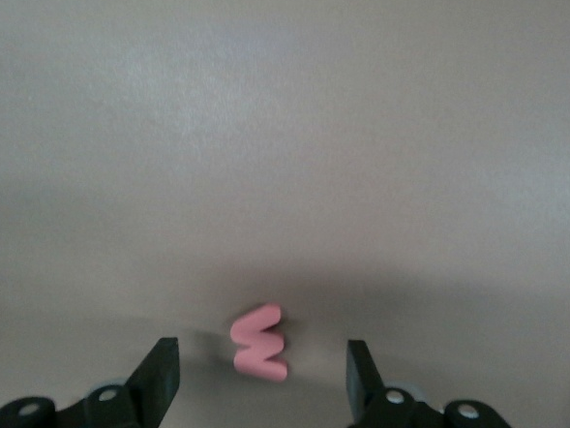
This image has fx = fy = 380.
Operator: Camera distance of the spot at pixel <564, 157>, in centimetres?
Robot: Approximately 17.7 centimeters.
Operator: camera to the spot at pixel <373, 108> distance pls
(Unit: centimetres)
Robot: Depth: 17.7 centimeters.
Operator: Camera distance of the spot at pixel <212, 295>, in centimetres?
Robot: 18.0 centimeters or so.
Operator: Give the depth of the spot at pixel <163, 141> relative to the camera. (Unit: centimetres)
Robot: Depth: 17.7 centimeters.
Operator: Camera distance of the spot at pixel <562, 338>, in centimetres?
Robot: It's about 18.1 centimeters away.
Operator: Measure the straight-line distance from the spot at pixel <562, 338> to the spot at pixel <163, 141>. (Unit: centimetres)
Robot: Roughly 21.7 centimeters.
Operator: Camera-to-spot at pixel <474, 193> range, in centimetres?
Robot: Somewhere near 17.8 centimeters.
